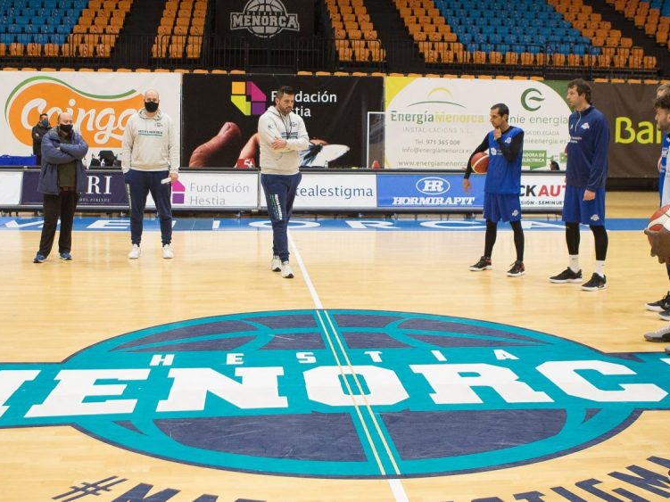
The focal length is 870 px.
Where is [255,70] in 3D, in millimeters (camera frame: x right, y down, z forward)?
(-2097, -4763, 22941)

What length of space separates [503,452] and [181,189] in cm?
1298

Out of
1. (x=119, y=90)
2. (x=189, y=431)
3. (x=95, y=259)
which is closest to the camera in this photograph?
(x=189, y=431)

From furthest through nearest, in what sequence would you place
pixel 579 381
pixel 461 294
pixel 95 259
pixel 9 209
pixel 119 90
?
1. pixel 119 90
2. pixel 9 209
3. pixel 95 259
4. pixel 461 294
5. pixel 579 381

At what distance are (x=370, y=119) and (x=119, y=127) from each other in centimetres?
604

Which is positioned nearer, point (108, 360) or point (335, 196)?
point (108, 360)

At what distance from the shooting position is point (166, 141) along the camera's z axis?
35.6 ft

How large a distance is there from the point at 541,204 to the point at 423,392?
12.9 m

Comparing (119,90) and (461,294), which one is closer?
(461,294)

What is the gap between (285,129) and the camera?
9388mm

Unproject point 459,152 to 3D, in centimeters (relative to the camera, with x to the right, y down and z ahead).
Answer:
(311, -247, 2157)

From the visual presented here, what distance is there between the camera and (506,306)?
7.81m

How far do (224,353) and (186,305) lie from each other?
1.92 metres

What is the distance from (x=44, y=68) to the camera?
22.1 metres

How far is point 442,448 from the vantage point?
4070 millimetres

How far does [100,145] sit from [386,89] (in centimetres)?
703

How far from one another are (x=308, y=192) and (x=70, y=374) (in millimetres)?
11367

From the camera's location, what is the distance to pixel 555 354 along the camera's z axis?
5.94 metres

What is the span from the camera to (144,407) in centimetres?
466

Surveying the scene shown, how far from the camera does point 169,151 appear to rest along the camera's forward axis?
10854mm

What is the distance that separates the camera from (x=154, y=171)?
1082 centimetres

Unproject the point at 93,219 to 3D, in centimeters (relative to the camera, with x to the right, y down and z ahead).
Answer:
(-437, -56, 1571)

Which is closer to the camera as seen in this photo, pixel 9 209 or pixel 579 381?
pixel 579 381
